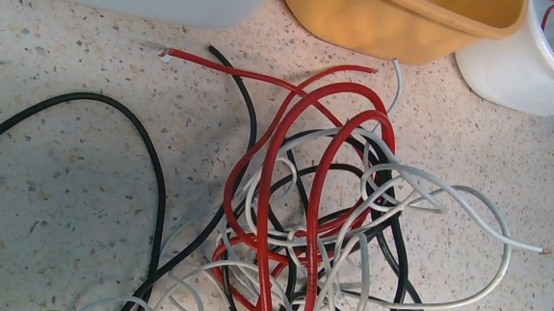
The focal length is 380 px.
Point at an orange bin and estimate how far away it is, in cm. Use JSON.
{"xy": [408, 14], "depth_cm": 19.4}
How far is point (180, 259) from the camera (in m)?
0.166
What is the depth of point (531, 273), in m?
0.301
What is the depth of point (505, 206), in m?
0.301
